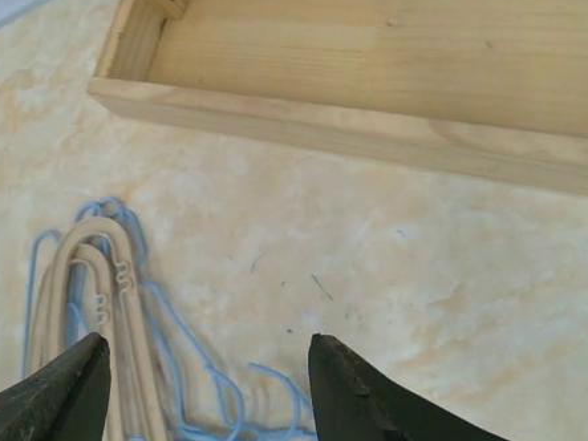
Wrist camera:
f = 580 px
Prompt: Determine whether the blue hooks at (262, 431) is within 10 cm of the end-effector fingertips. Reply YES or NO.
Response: NO

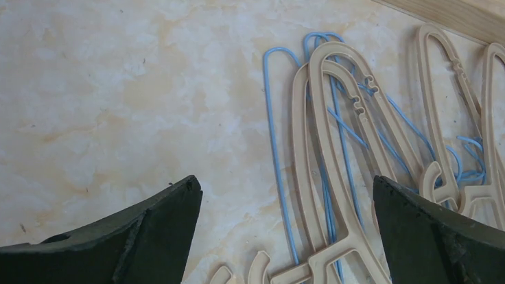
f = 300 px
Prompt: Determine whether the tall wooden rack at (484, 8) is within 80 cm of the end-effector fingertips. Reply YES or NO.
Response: YES

